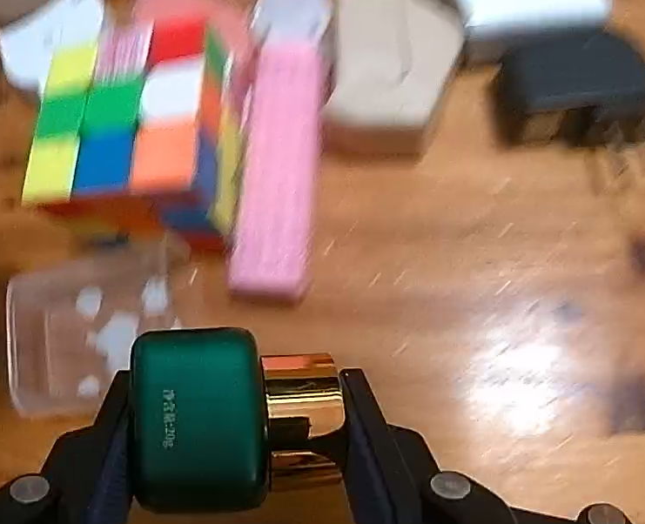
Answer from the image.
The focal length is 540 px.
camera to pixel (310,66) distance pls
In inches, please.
The camera is 6.6 in from pixel (310,66).
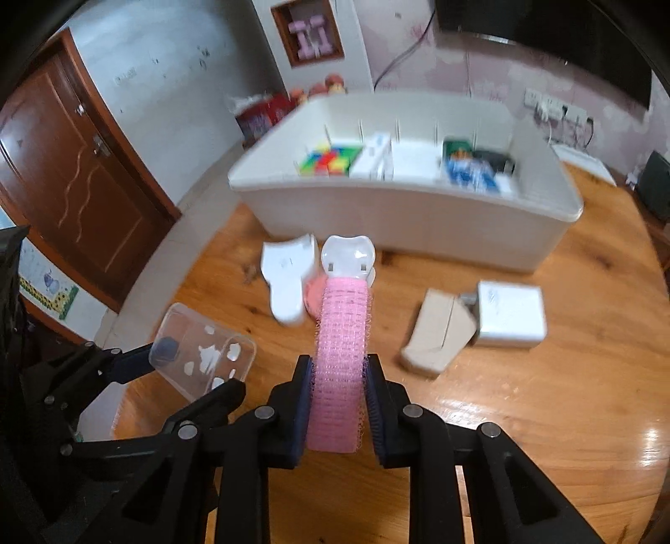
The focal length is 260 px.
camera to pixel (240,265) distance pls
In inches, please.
The camera is 10.7 in from pixel (240,265).
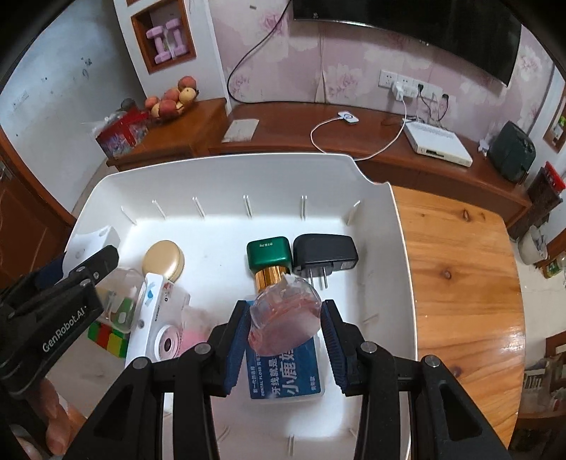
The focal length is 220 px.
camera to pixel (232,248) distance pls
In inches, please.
The camera is 9.0 in from pixel (232,248).
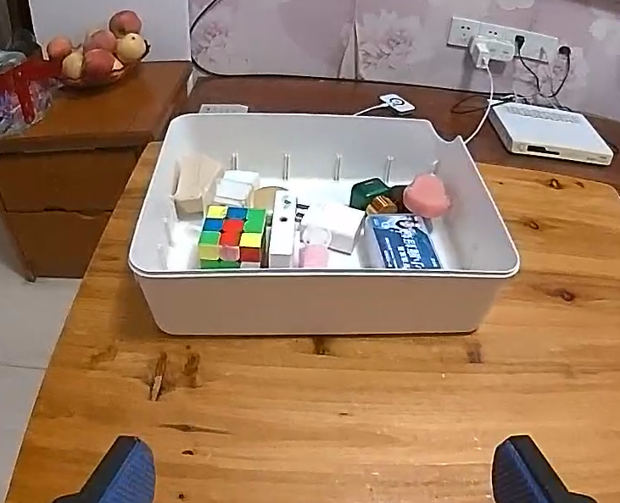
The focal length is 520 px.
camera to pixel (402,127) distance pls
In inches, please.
The camera is 22.4 in from pixel (402,127).
